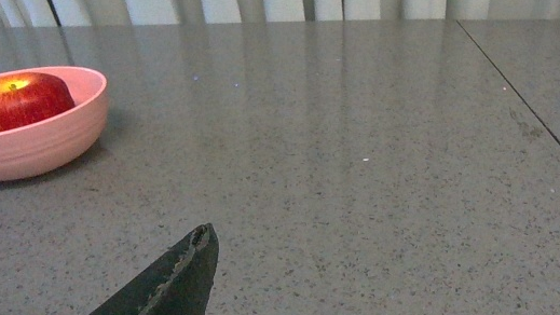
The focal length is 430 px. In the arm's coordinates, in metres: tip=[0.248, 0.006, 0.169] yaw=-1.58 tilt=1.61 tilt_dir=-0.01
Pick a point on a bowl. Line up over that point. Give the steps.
Bowl: at (46, 122)
Spot straight below the gripper: below the image
Error right in the image: about -0.222 m
Error up in the image: about 0.195 m
Image right, in the arm's axes = (cos(yaw), sin(yaw)) = (cos(-1.58), sin(-1.58)) = (-0.009, -1.000)
Image up, in the arm's axes = (-sin(yaw), cos(yaw)) = (1.000, -0.009)
Move = error right * image right + error up * image up = -0.222 * (-0.009, -1.000) + 0.195 * (1.000, -0.009) = (0.197, 0.220) m
Target = tip + move = (0.248, 0.006) + (0.197, 0.220) = (0.445, 0.226) m
Distance to move = sqrt(0.197^2 + 0.220^2) = 0.295 m
Lined up before moving (within 0.02 m)? 0.295 >= 0.02, so no
